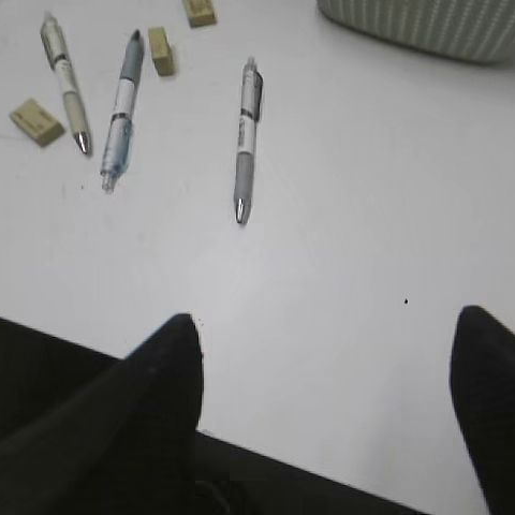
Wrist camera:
Would a leftward sideways sweep of the gripper, in the camera's view, be the direction that could clip the small olive-tan eraser at (38, 123)?
yes
A point one quarter of the way from the pen at (116, 152) toward the small olive-tan eraser at (38, 123) lies on which side of the pen at (116, 152), left or right?
left
Which way does the pen at (116, 152) travel if it's shoved inward, toward the photo's middle, left or right?
right
